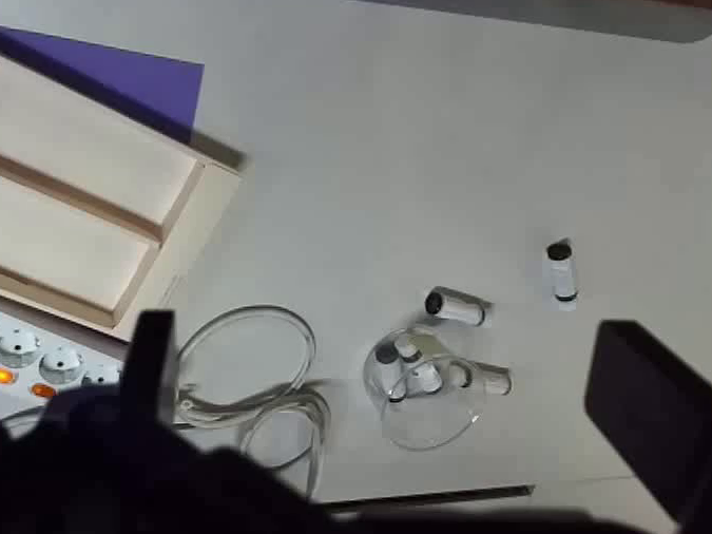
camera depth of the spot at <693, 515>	9.6 centimeters
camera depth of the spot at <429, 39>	69.6 centimeters
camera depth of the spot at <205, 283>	71.8 centimeters
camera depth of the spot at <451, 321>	86.2 centimeters
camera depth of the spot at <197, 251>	68.8 centimeters
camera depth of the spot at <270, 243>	72.6 centimeters
